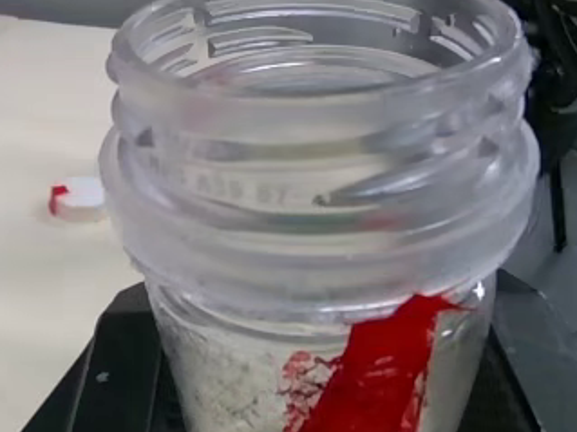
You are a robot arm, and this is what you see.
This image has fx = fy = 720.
[INFO] sensor-to-point at [185, 306] distance: 0.062 m
[INFO] range the point at [465, 418] to the point at [411, 398]: 0.014 m
[INFO] the point at [453, 429] depth value: 0.072 m
[INFO] the point at [543, 394] z distance from camera: 0.062 m
[INFO] the point at [185, 306] distance from the point at [433, 431]: 0.026 m
[INFO] depth at the point at [465, 418]: 0.074 m
